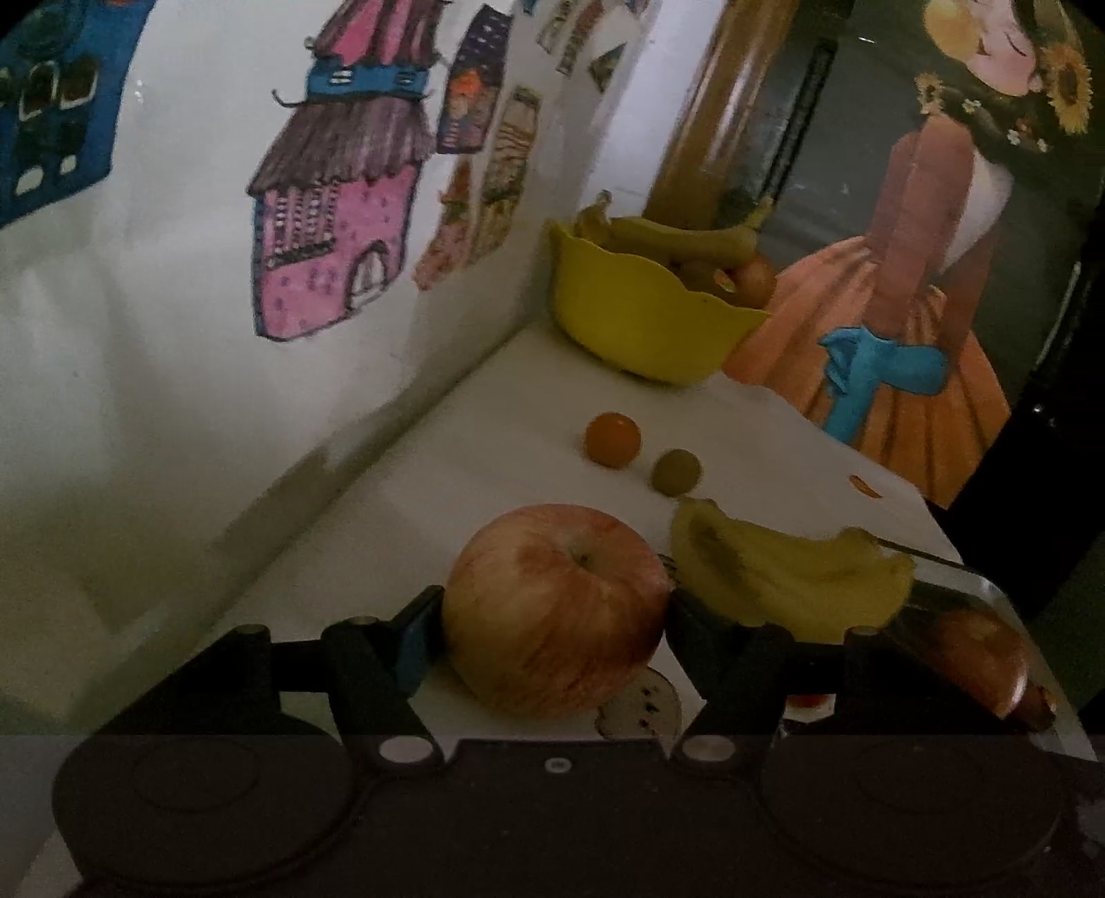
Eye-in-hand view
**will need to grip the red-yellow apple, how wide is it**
From the image, the width of the red-yellow apple is estimated at 5.7 cm.

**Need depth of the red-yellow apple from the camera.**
The camera sees the red-yellow apple at a depth of 11.7 cm.

